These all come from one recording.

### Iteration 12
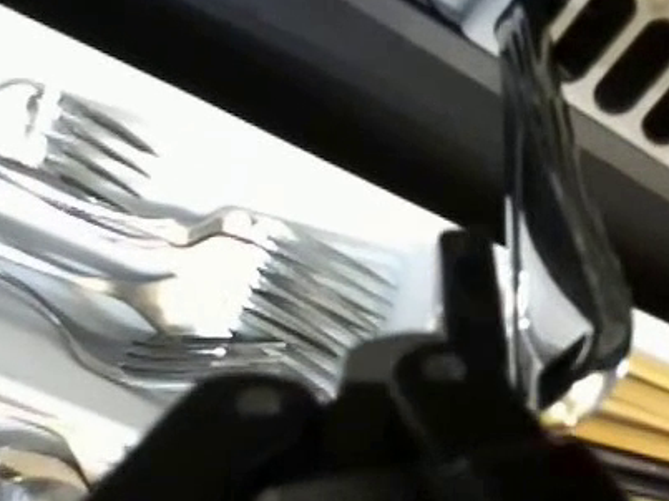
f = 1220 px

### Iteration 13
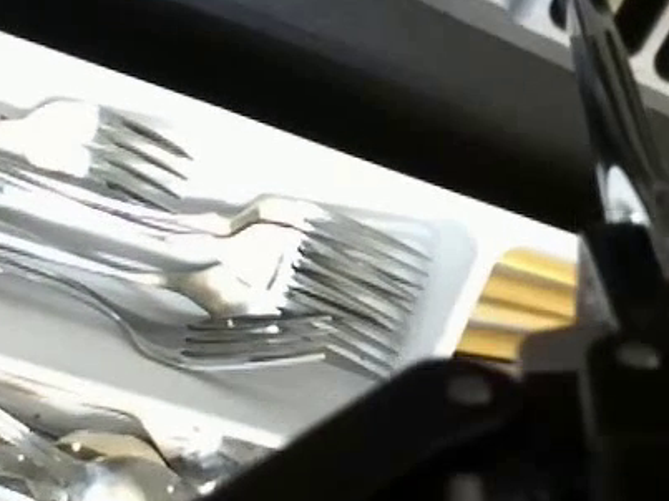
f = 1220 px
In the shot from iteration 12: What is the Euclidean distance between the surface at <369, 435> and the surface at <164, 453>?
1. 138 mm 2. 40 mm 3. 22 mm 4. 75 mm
3
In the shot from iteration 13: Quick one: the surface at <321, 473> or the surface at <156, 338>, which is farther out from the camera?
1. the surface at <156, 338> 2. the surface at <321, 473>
1
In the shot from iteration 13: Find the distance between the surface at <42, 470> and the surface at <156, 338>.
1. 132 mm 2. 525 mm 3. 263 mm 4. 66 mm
4
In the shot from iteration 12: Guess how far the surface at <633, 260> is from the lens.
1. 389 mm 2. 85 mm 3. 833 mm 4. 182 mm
1
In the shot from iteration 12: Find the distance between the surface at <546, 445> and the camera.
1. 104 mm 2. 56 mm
1
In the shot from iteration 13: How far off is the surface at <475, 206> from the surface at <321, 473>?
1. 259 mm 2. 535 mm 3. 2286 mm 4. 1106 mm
1
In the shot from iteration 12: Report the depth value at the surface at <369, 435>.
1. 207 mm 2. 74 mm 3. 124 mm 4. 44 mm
3
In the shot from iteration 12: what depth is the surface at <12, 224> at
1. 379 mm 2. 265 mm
1
